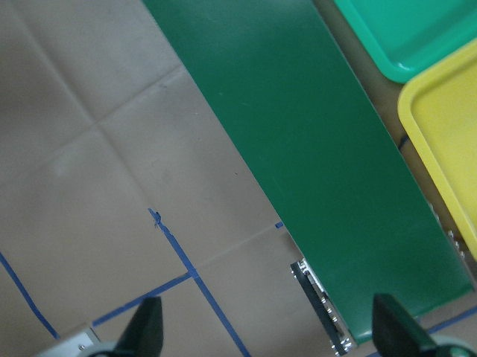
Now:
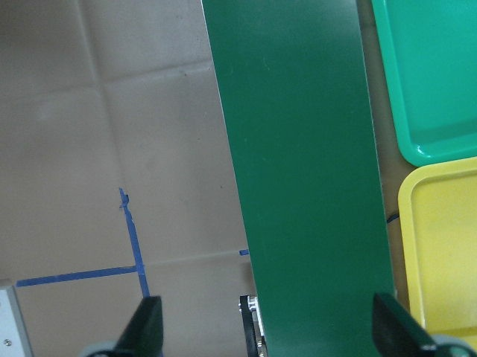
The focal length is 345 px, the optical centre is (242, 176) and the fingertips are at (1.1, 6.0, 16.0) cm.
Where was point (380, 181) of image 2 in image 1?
[376, 111]
